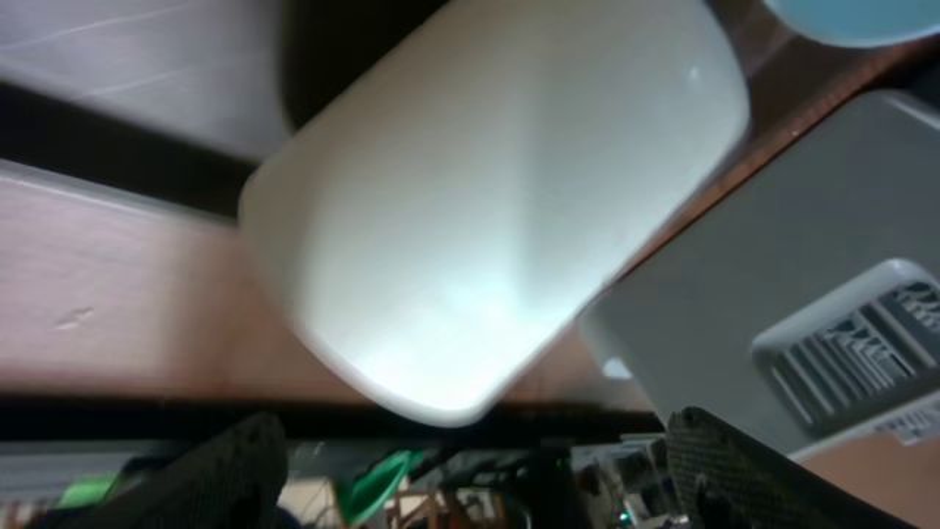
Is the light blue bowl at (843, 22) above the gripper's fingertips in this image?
yes

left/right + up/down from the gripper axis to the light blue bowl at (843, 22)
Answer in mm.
right: 68 millimetres and up: 74 millimetres

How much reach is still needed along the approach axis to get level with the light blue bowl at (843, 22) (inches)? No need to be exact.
1 inch

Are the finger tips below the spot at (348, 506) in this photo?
no

